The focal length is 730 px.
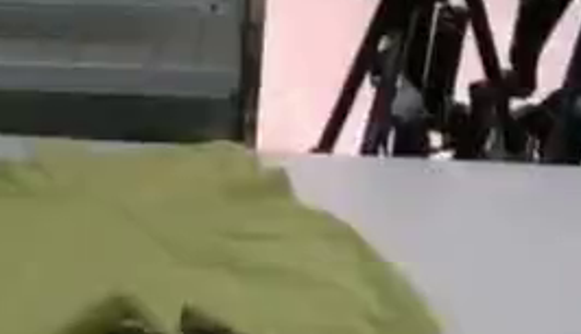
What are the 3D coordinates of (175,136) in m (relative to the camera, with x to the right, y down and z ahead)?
(-0.211, -0.056, 1.306)

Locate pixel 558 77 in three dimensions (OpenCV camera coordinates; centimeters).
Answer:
(38.3, -13.1, 115.7)

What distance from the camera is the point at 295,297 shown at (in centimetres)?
33.4

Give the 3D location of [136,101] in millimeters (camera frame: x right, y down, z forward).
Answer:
(-278, -118, 1277)

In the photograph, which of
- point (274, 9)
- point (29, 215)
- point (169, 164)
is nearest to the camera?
point (29, 215)

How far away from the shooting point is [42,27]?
1.119 metres

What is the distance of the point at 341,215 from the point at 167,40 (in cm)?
73.0

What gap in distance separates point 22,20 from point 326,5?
513 mm

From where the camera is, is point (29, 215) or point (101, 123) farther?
point (101, 123)

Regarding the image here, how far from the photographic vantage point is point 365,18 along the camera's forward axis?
1.284 metres

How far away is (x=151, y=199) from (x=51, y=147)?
0.116 m

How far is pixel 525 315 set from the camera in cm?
34.1

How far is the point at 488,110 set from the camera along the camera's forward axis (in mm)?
1093

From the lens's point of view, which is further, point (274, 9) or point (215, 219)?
point (274, 9)

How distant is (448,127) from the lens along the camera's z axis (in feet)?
3.494

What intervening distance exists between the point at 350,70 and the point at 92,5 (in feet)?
1.515

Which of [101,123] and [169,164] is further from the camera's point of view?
[101,123]

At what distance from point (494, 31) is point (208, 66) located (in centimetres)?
45.7

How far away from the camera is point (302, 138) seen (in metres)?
1.365

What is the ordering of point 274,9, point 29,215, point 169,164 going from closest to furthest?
1. point 29,215
2. point 169,164
3. point 274,9

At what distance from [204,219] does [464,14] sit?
2.145 ft

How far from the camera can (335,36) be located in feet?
4.266

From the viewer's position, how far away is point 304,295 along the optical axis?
13.25 inches
